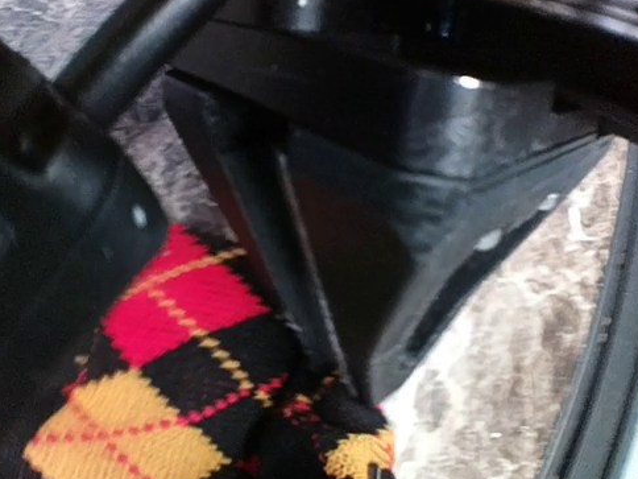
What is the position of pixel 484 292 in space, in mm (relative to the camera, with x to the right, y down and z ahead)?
(57, 18, 149)

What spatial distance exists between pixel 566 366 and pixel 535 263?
4.4 cm

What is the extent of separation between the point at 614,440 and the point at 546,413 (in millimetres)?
52

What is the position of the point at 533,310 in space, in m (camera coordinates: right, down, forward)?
(0.080, 0.027, 0.155)

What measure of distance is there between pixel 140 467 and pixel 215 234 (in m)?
0.063

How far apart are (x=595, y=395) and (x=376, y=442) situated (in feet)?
0.415

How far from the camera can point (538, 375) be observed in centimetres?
15.0

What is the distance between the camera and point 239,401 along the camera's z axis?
0.331ft

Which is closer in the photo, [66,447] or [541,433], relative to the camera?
[66,447]

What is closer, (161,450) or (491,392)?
(161,450)

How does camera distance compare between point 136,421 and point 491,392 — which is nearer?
point 136,421

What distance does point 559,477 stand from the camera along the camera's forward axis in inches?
5.62

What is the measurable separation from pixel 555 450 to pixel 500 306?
0.064 meters

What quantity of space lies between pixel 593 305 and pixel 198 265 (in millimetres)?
161

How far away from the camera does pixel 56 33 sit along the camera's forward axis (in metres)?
0.119

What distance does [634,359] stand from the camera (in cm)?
17.2

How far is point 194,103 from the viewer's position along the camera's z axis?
65 millimetres

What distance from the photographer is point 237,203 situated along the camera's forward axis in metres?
0.075

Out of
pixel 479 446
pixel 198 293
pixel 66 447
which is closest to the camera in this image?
pixel 66 447

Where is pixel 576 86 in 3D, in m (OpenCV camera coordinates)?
(0.027, -0.016, 0.040)

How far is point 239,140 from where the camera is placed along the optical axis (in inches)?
2.77

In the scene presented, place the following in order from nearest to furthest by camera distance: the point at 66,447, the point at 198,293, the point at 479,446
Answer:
1. the point at 66,447
2. the point at 198,293
3. the point at 479,446

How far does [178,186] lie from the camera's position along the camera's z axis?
0.402 ft
